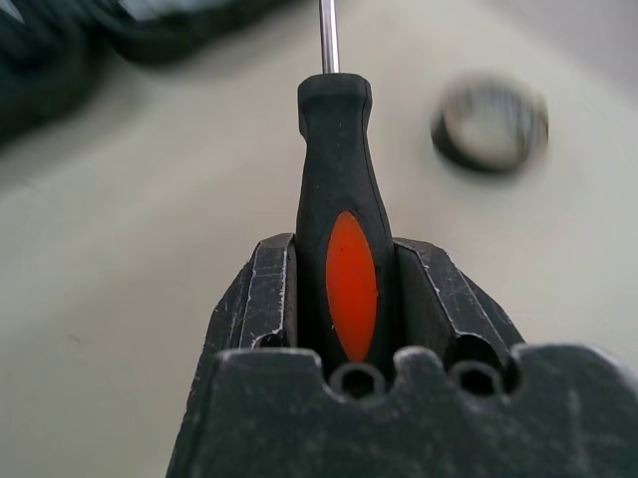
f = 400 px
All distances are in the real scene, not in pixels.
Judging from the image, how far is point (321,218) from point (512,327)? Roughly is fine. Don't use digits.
Four centimetres

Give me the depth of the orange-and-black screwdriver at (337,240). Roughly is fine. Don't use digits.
Eight centimetres

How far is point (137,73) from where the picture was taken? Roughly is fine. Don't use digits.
Nineteen centimetres

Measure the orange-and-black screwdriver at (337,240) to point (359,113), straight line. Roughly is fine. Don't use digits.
Four centimetres

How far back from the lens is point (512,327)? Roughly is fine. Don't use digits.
Six centimetres

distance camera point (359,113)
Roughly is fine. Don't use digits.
Ten centimetres

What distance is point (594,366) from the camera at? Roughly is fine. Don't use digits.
Six centimetres

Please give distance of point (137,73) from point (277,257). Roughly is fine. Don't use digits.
Sixteen centimetres

